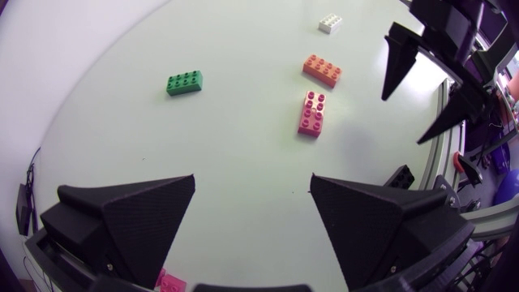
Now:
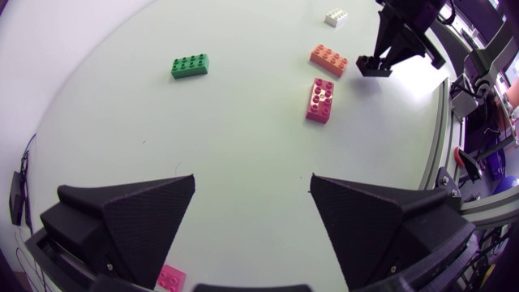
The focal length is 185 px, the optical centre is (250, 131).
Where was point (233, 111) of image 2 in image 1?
[227, 127]
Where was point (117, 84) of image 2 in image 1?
[115, 101]
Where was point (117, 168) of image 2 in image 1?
[119, 183]
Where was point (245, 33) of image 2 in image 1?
[237, 46]
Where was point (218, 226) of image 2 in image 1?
[215, 238]
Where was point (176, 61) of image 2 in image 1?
[170, 78]
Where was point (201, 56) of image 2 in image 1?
[194, 73]
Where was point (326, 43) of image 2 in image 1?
[319, 52]
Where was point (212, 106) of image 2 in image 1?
[207, 123]
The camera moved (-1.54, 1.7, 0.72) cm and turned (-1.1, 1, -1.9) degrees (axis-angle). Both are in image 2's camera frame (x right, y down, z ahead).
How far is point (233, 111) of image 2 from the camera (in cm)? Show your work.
In image 1: (227, 127)
Lens distortion: small
Without the rotation = (227, 127) rotated by (1.1, -1, 1.9) degrees = (224, 123)
Disparity in y = 123 − 111 = 12 px
Pixels from centre = 123 − 131 = -8 px
Depth = (focal length × move down − pixels from centre × move ahead) ÷ disparity = (185 × 1.7 − (-8) × 0.72) ÷ 12 = (314.5 − (-5.76)) ÷ 12 = 320.26 ÷ 12 = 26.7 cm
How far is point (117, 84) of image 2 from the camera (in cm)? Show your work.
In image 1: (115, 101)
Lens distortion: too large to triangulate
Depth by eye ≈ 31.6 cm
